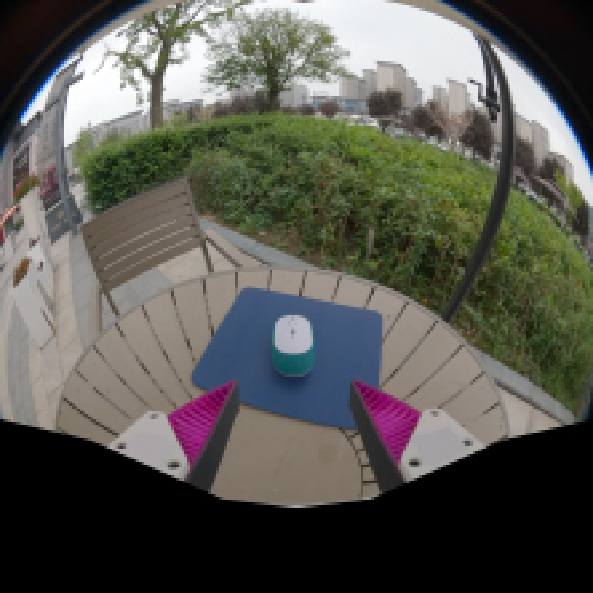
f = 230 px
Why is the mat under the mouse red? It isn't red; it's blue.
What is the direct line distance between the wooden chair at (137,233) and the green hedge at (345,185) (centimeters)? Number only. 133.9
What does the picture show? A computer mouse sits on a mat on a round slatted outdoor table, with a chair, greenery and buildings beyond and two gripper fingers in front.
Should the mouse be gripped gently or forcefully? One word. Gently
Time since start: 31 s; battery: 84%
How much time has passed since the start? 31 seconds have passed since the start.
At what distance from the camera does the round slatted wooden table at (158,345) appear (centimeters)? Number only. 32.9
i need the depth for the wooden chair at (137,233)
Measure in centimeters. Number only. 67.6
Give the depth of the green hedge at (345,185) relative to the camera. Measure in centimeters. Number only. 148.1
